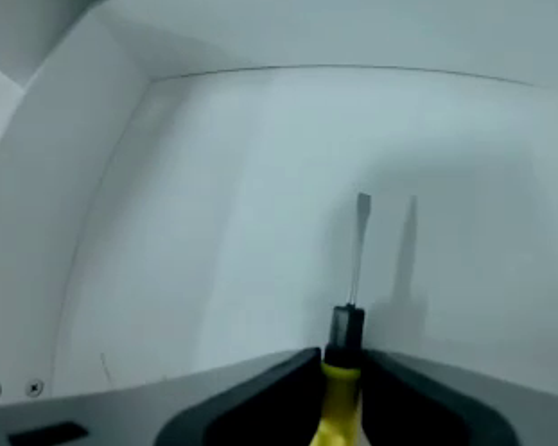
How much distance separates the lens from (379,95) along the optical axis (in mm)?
122

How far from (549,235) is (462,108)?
7.4cm

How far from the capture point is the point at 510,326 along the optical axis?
0.08 m

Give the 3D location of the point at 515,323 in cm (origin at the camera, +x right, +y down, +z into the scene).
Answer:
(8.9, 4.1, 7.6)

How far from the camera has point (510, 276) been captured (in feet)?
0.27

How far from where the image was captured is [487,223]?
0.09 metres

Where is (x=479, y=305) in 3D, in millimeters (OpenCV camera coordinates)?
(76, 33, 83)

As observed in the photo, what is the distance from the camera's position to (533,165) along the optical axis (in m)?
0.09

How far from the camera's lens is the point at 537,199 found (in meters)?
0.08

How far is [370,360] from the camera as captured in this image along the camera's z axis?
91 millimetres

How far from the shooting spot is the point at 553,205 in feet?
0.26

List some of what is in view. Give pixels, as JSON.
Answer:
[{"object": "open drawer", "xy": [146, 214]}]
